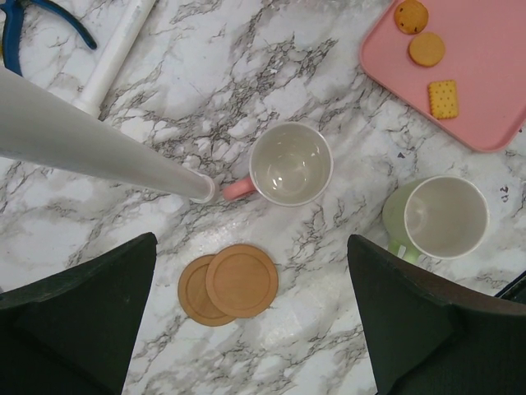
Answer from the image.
To swap the square cracker and the pink mug at [291, 164], which way should someone at the camera slide the pink mug at [291, 164], right or left? Answer in JSON.
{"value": "right"}

If the wrist rolled 180 degrees so the camera is upside down, would the square cracker show up to the right or left of the pink mug at [291, 164]? Answer in JSON.
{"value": "left"}

